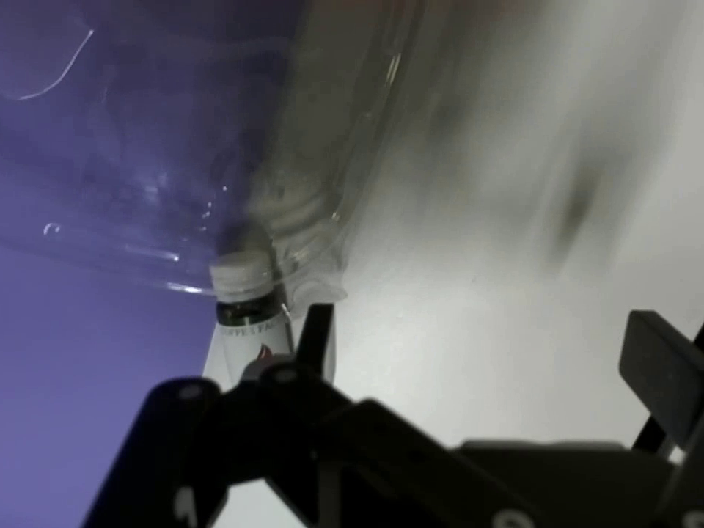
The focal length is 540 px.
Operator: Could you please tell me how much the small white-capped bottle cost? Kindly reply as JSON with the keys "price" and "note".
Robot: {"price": null, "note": "The price of the bottle can't be told from the photo."}
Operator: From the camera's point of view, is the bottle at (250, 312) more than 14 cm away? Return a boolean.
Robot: True
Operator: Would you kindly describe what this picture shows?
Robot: A black gripper is positioned over a pale surface near a small dark bottle with a white cap and label, with a clear plastic item and a purple area on the left.
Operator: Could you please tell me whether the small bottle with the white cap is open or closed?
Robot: Closed, with its cap on
